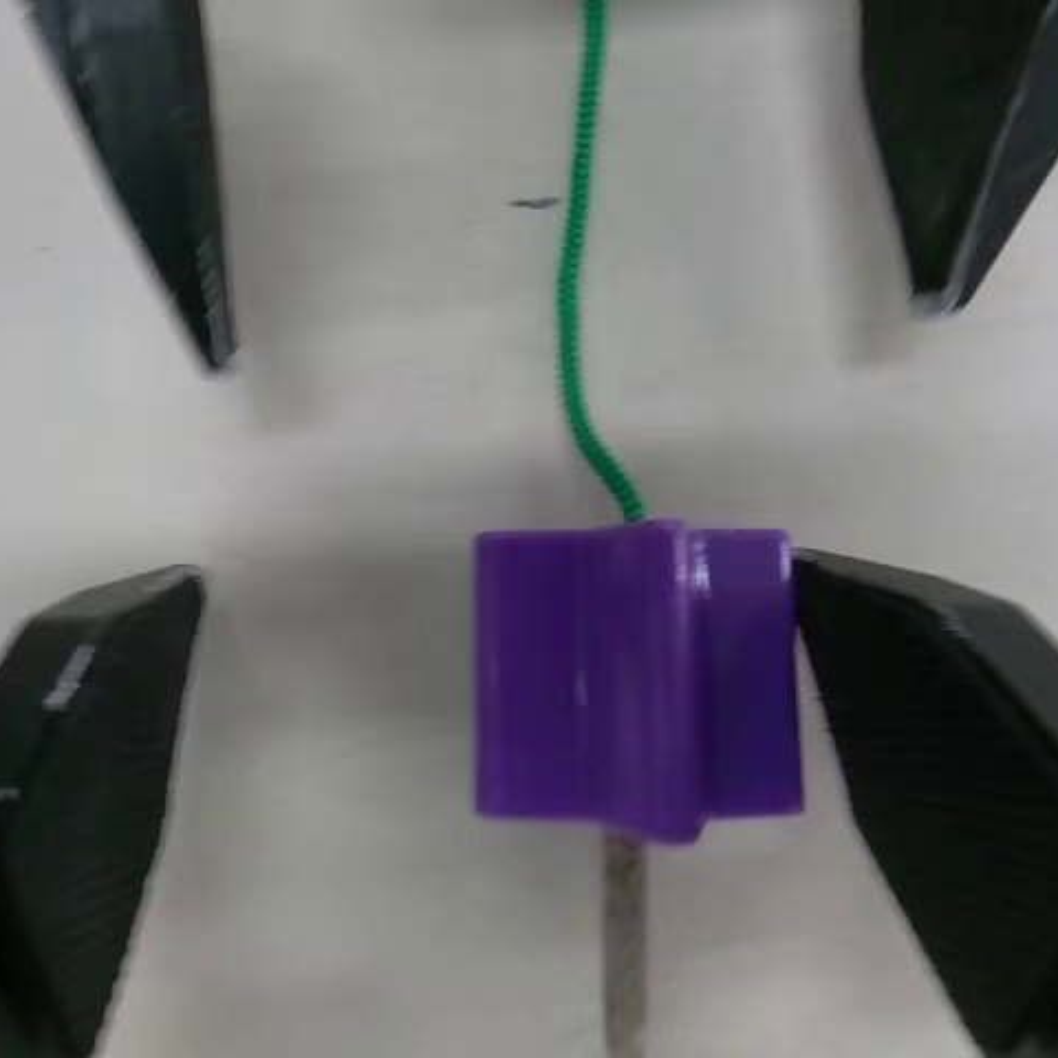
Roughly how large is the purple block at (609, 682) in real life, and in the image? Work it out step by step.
Physical span ≈ 3.2 cm
Edges: (477, 682), (794, 682)
Span in pixels = 794 − 477 = 317 px
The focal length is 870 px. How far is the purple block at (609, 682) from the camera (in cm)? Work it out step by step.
Depth = focal length × physical span / span in pixels = 870 × 3.2 / 317 = 8.8 cm
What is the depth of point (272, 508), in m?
0.110
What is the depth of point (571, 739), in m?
0.089
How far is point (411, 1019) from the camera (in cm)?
10.1
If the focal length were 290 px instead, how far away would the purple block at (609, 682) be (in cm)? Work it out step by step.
Depth = focal length × physical span / span in pixels = 290 × 3.2 / 317 = 2.9 cm
